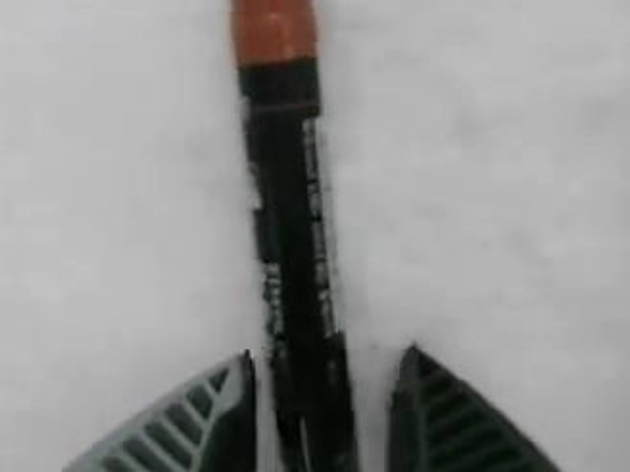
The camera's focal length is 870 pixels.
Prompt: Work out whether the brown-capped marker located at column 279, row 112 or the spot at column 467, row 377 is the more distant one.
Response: the spot at column 467, row 377

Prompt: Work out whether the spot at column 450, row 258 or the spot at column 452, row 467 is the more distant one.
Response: the spot at column 450, row 258

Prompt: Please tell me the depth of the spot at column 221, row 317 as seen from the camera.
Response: 12.8cm

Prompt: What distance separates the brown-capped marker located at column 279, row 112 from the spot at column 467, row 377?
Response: 5.0cm

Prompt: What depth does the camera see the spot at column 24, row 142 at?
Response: 12.1cm

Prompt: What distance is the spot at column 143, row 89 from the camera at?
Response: 11.8cm

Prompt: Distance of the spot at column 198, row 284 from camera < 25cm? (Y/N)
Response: Y

